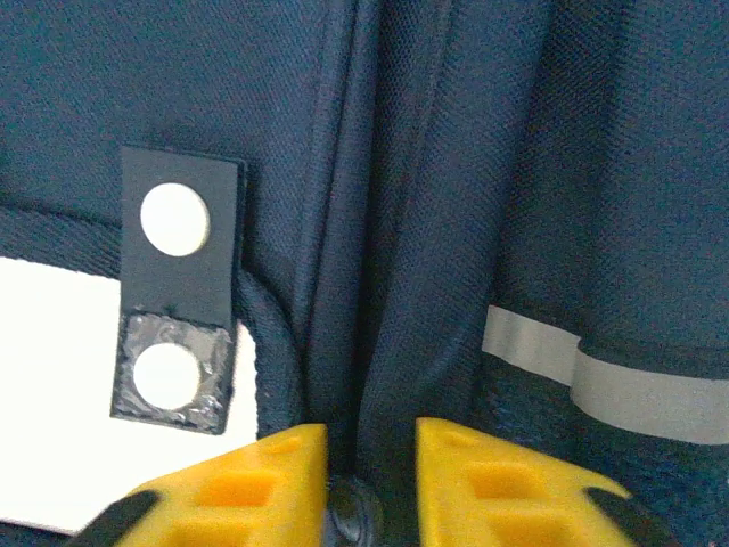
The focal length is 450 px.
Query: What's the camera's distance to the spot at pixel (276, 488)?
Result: approx. 66 mm
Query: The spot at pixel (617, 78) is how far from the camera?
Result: approx. 70 mm
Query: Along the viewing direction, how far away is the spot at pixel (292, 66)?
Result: approx. 81 mm
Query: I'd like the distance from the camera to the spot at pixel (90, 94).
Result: approx. 90 mm
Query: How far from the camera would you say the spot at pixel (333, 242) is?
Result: approx. 82 mm
